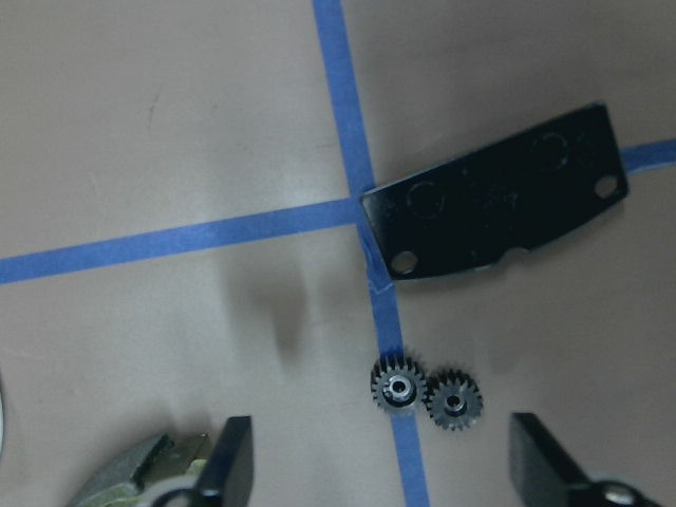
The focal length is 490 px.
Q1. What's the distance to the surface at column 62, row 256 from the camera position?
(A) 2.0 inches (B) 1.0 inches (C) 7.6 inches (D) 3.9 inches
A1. C

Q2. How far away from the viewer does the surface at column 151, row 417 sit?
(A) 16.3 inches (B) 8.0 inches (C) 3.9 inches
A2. B

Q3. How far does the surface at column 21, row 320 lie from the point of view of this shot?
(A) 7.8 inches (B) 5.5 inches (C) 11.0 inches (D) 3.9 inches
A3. A

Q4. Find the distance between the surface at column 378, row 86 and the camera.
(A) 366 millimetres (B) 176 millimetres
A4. B

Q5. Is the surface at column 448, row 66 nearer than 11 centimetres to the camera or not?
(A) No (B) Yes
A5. A

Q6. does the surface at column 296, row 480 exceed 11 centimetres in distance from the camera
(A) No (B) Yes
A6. B

